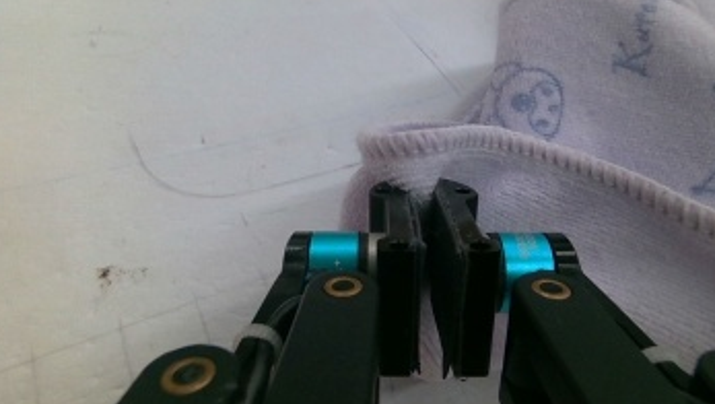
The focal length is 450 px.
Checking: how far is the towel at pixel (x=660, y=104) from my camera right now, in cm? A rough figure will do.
12 centimeters.
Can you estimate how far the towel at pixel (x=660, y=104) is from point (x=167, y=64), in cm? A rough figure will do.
18 centimeters.
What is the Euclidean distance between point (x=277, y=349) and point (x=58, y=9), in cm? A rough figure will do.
21 centimeters.
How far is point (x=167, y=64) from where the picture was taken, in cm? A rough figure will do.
19 centimeters.
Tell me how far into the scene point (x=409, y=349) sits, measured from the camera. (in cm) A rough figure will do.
8 centimeters.
